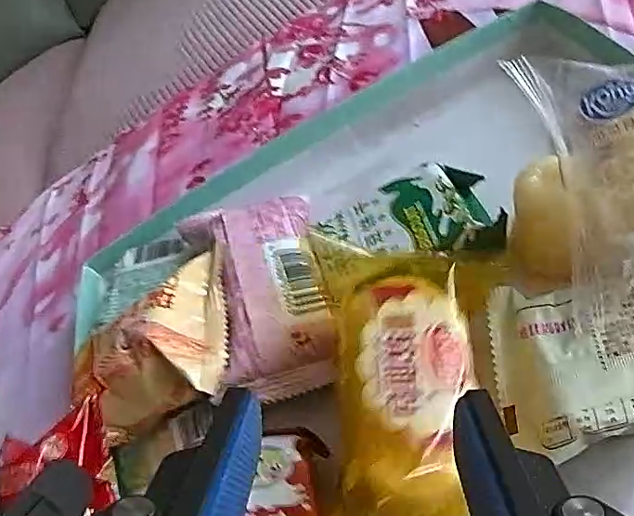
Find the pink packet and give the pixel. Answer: (271, 304)
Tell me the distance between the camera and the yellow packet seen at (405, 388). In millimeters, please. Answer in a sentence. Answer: The yellow packet seen at (405, 388) appears at a camera distance of 155 mm.
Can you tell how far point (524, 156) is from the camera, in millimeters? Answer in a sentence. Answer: In this image, the depth of point (524, 156) is roughly 243 mm.
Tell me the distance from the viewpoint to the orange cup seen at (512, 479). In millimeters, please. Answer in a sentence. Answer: There isn't an orange cup in this view.
